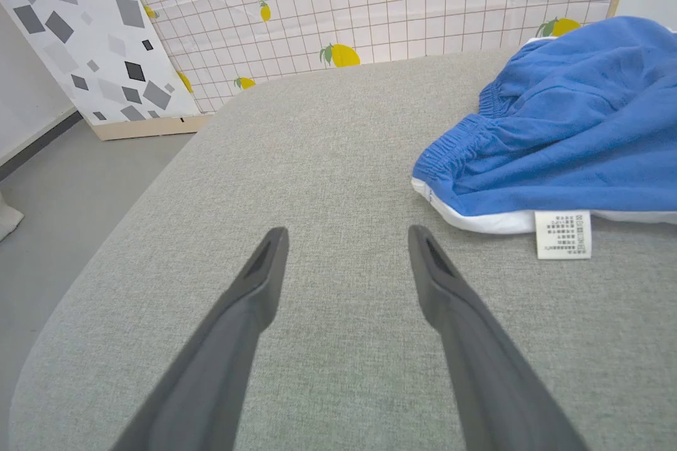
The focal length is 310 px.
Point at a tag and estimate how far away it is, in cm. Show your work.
Pixel: (563, 233)
Edge pixels: (535, 235), (591, 235)
Size in the image = 591 - 535 = 56 px
Real size ≈ 3.0 cm
Distance = focal length · real size / size in the image = 310 · 3.0 / 56 = 16.6 cm
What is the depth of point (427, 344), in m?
0.16
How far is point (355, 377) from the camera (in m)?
0.15
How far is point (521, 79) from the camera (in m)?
0.23
